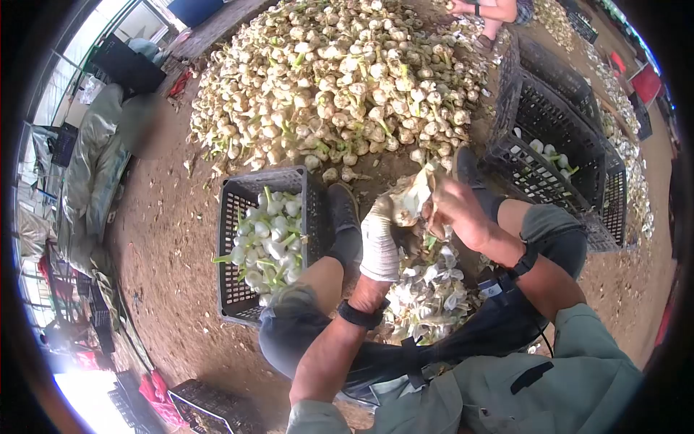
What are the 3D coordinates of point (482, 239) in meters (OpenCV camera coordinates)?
(0.173, 0.040, 0.250)

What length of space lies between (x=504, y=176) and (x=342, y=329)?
770 mm

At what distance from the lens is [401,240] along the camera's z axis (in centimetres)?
34.1

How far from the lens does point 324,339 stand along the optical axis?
281 mm

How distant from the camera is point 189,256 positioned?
0.850 m

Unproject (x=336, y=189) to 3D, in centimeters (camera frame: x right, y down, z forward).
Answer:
(-4.4, -6.8, 74.3)

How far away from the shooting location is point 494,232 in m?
0.253

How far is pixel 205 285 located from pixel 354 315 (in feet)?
2.843

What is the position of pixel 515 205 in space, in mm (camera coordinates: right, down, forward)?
(403, -10, 431)

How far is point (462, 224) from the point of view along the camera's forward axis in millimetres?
243

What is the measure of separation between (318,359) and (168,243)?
1.143 metres

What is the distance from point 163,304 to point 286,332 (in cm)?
113.7

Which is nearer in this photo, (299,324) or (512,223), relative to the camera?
(299,324)

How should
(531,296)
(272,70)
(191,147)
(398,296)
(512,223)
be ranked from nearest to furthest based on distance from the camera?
(531,296) < (512,223) < (398,296) < (272,70) < (191,147)

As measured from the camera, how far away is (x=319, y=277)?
0.461 metres

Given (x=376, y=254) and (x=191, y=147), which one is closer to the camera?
(x=376, y=254)

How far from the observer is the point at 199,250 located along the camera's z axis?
84.5 cm

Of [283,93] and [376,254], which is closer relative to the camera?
[376,254]

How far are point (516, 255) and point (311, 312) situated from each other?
348 mm

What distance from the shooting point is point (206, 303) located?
790 millimetres

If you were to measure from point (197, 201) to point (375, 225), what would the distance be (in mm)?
1017

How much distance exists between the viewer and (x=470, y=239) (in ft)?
0.829

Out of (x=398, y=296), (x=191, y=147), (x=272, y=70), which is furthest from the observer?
(x=191, y=147)
